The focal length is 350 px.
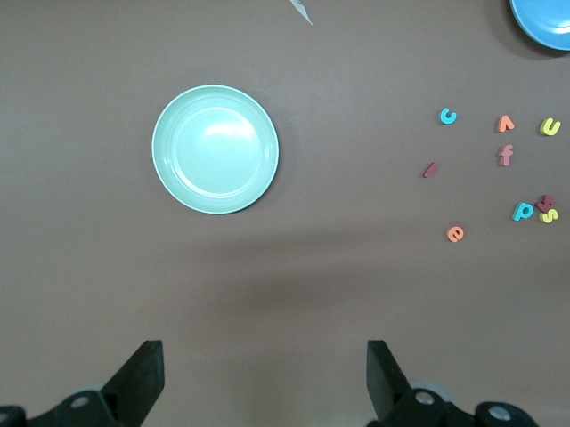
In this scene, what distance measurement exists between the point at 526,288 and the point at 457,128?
1.001ft

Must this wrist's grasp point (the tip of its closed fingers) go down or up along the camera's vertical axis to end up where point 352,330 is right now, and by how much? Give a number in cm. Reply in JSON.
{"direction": "down", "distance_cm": 13.7}

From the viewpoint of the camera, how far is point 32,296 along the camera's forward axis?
23.58 inches

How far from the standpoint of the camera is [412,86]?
541 mm

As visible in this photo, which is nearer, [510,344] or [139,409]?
[139,409]

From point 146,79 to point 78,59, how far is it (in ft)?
0.359

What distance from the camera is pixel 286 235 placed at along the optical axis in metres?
0.580

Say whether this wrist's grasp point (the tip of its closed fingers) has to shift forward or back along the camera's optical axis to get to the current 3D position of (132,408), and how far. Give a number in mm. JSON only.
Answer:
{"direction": "back", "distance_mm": 43}

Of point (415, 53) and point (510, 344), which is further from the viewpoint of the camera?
point (510, 344)

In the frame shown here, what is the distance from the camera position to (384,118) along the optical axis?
0.549m

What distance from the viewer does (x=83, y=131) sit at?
1.816 feet

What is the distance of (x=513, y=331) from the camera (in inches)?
23.83

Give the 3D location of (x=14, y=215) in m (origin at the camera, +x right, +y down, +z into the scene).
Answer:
(-0.460, -0.003, 0.576)

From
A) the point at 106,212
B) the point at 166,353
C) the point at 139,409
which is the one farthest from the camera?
the point at 166,353

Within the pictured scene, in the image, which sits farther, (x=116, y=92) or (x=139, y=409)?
(x=116, y=92)

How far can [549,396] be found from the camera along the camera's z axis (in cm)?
62.5

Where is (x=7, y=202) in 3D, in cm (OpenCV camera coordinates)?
(-46.9, -2.5, 57.3)

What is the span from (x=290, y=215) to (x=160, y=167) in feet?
0.725

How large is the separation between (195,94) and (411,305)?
1.640 feet

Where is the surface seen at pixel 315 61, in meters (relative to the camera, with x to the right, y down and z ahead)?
(0.043, -0.243, 0.535)

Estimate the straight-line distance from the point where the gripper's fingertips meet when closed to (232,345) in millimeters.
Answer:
485

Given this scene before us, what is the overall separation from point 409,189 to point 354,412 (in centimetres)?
41.7

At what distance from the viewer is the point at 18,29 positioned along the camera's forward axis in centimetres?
52.9

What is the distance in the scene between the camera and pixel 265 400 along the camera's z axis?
629mm

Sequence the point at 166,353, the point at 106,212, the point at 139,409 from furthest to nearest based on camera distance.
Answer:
1. the point at 166,353
2. the point at 106,212
3. the point at 139,409

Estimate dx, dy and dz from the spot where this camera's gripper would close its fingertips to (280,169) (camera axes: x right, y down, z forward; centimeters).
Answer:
(-0.2, -14.0, 39.9)

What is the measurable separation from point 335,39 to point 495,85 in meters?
0.264
